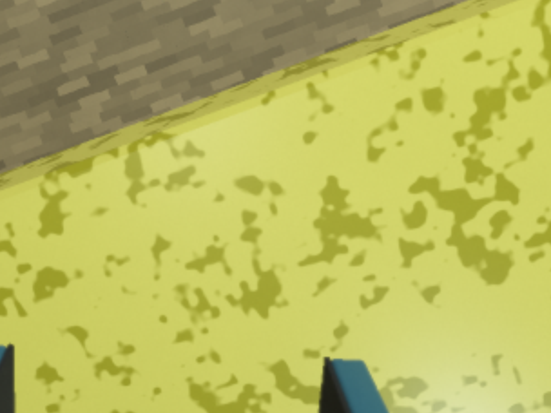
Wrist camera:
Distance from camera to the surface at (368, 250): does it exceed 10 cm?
yes

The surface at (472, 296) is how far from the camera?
19.0 cm

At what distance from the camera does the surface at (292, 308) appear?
18.5 cm

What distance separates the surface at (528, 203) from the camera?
18.3 cm

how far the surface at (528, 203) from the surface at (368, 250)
4.1 cm

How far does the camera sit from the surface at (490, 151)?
17.8 cm

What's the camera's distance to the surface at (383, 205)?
17.9 cm

